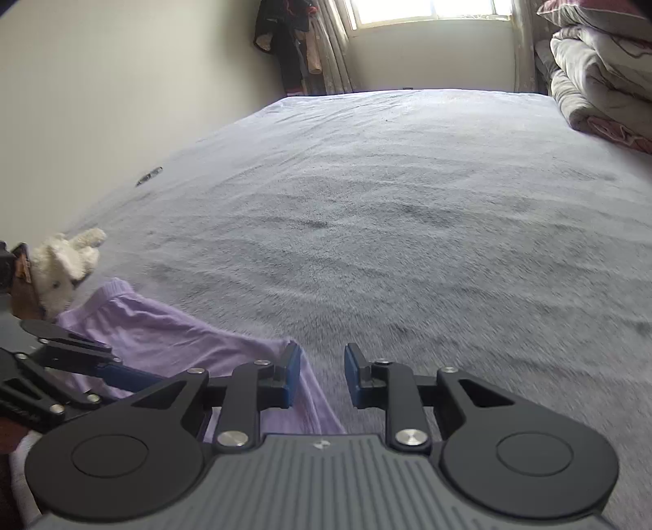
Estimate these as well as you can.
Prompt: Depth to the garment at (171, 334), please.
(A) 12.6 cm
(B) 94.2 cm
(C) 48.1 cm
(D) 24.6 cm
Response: (D) 24.6 cm

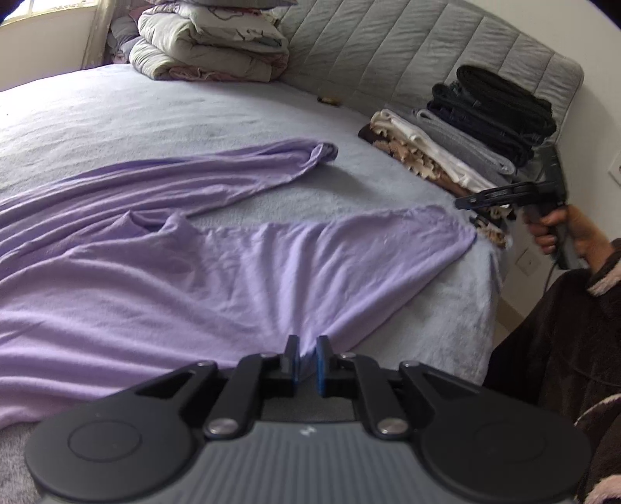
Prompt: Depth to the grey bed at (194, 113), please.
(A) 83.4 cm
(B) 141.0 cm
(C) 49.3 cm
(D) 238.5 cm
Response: (C) 49.3 cm

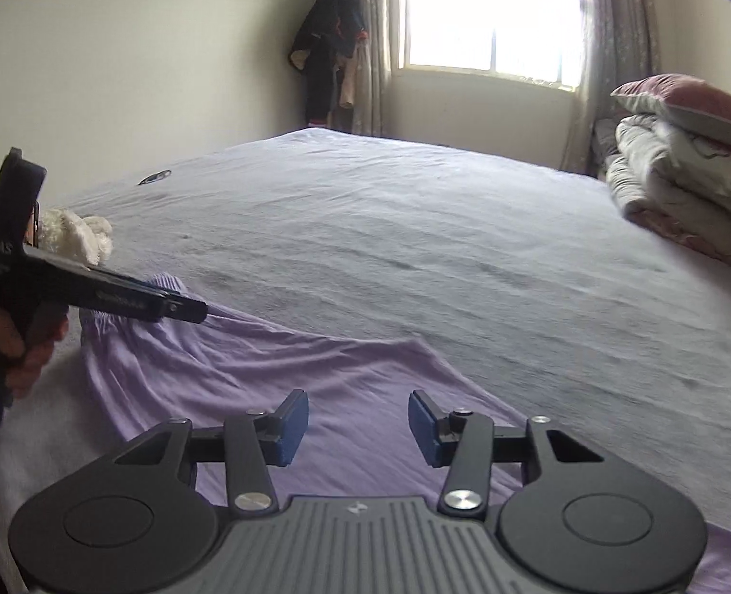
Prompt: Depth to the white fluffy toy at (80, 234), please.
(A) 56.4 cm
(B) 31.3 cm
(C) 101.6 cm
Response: (B) 31.3 cm

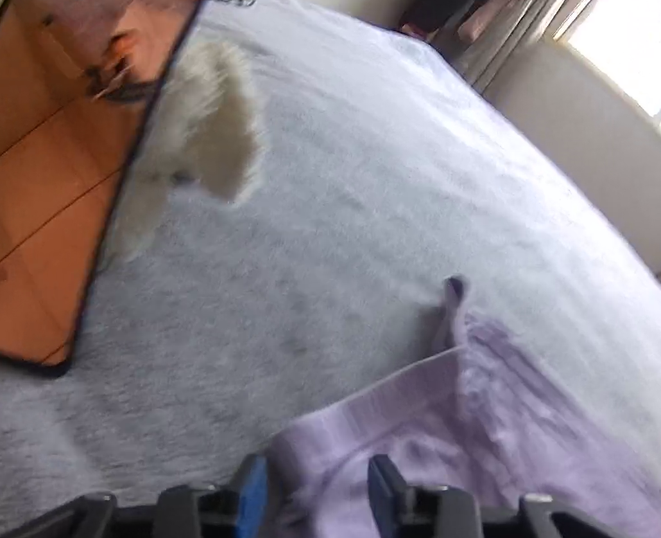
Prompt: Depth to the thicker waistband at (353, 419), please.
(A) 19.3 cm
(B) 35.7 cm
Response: (A) 19.3 cm

